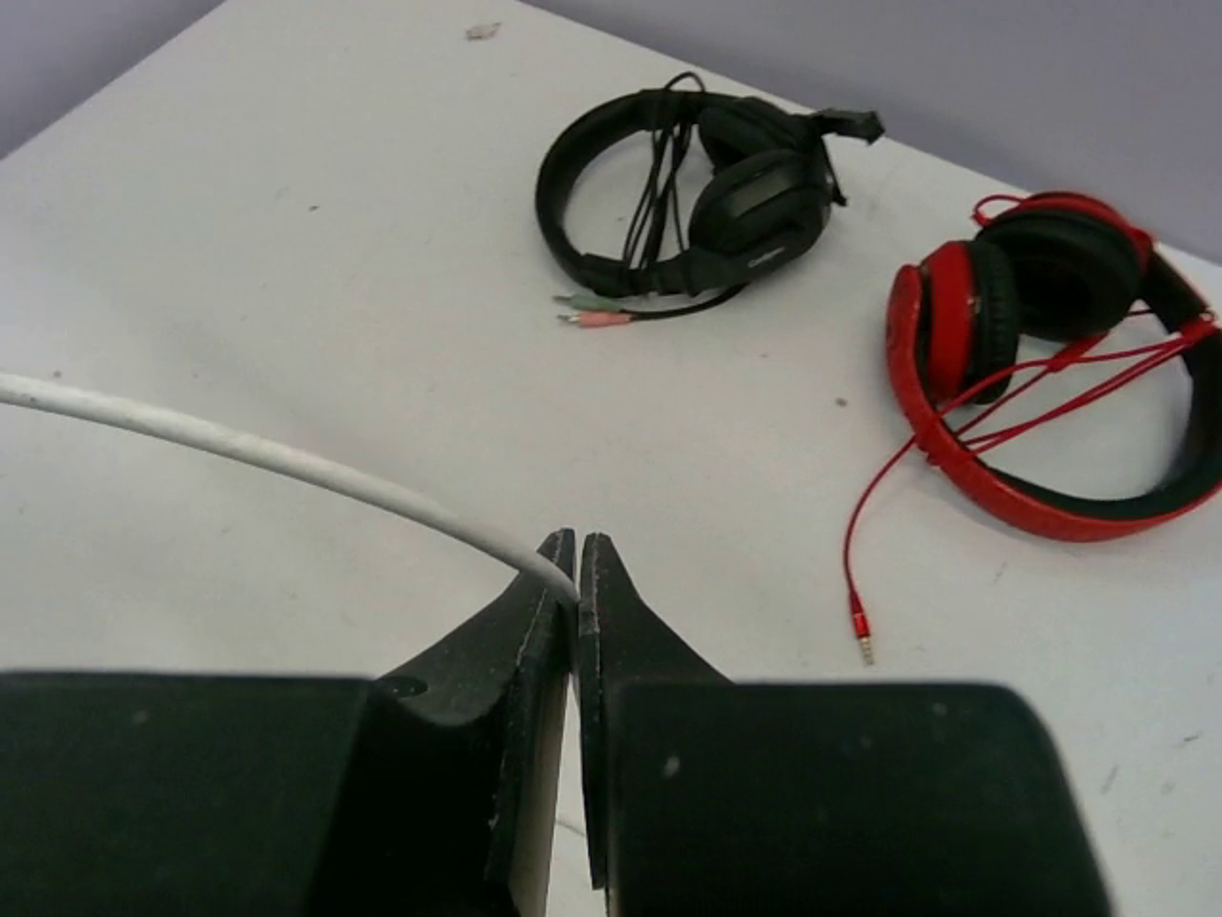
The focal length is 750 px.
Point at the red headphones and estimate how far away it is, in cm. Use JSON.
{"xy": [1058, 268], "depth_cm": 39.2}
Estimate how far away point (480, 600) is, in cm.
41.0
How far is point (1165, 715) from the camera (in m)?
0.35
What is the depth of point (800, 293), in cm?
48.4
